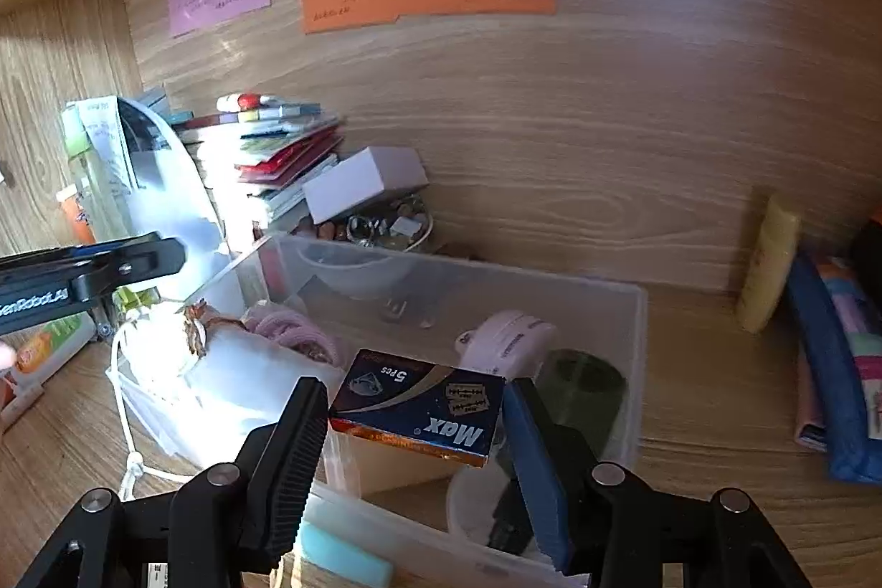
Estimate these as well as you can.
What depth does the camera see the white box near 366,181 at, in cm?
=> 31 cm
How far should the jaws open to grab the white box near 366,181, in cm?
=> 4 cm
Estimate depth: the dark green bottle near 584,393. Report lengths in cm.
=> 16 cm
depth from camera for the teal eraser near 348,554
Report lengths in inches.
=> 7 in
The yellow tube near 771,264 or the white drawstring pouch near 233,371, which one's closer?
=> The white drawstring pouch
